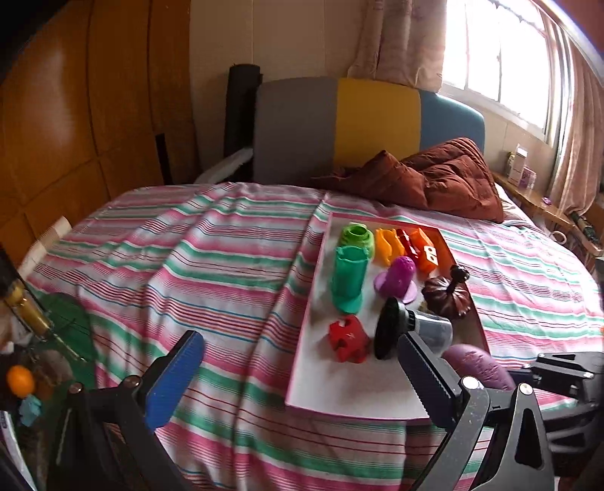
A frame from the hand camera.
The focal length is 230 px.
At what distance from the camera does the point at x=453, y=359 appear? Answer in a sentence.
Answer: Seen from the camera, the point at x=453, y=359 lies at a depth of 0.131 m.
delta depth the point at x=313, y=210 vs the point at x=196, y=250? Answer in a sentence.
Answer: How much farther the point at x=313, y=210 is than the point at x=196, y=250 from the camera: 0.088 m.
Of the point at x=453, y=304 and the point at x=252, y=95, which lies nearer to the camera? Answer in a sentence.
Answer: For the point at x=453, y=304 versus the point at x=252, y=95, closer to the camera is the point at x=453, y=304.
